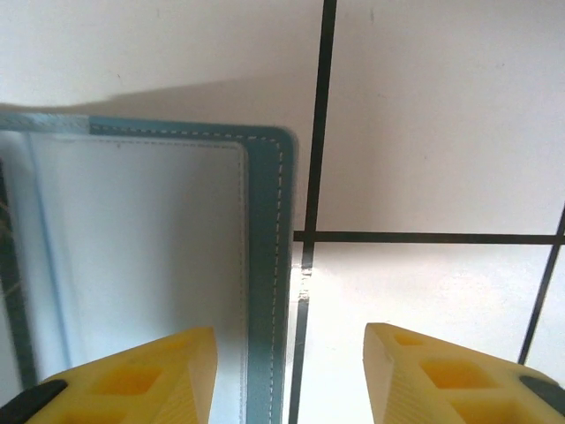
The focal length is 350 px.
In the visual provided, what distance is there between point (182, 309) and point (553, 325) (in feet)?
0.503

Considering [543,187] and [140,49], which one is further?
[543,187]

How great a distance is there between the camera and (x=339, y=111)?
11.1cm

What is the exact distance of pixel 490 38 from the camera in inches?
4.33

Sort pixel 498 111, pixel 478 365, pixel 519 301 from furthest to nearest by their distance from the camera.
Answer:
pixel 519 301
pixel 498 111
pixel 478 365

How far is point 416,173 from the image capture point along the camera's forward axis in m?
0.120

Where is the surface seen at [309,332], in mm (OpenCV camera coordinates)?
(10, 44, 133)

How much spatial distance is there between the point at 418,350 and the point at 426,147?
2.79 inches

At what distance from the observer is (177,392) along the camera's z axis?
2.51 inches

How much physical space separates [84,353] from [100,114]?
7.7 cm

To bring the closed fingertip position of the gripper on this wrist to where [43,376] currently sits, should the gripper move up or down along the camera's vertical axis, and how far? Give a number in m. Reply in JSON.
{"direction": "down", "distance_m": 0.019}

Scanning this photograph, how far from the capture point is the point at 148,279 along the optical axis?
0.104 meters

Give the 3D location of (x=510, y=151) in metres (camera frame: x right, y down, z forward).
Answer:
(0.081, -0.023, 0.122)

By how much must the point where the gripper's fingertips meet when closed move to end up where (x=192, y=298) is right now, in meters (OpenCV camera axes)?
(-0.029, -0.009, 0.013)

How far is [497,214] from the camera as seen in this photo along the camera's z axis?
12.9 centimetres

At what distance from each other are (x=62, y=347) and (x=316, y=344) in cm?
8.8

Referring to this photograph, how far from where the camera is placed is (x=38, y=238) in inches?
3.93

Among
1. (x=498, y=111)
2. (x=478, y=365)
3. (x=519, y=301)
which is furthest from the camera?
(x=519, y=301)

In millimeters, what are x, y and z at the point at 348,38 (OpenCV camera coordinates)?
(20, -54, 105)

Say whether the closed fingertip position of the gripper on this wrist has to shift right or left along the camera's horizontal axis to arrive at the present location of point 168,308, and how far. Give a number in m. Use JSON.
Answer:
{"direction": "left", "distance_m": 0.037}

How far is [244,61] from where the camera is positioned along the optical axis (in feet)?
0.338

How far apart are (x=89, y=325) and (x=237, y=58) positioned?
9.4 centimetres

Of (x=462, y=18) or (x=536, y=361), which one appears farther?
(x=536, y=361)

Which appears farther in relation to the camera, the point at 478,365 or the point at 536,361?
the point at 536,361

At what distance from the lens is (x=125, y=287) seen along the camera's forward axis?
0.105 metres

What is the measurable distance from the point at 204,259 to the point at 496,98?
10.9 centimetres

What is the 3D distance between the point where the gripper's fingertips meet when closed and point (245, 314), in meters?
0.020
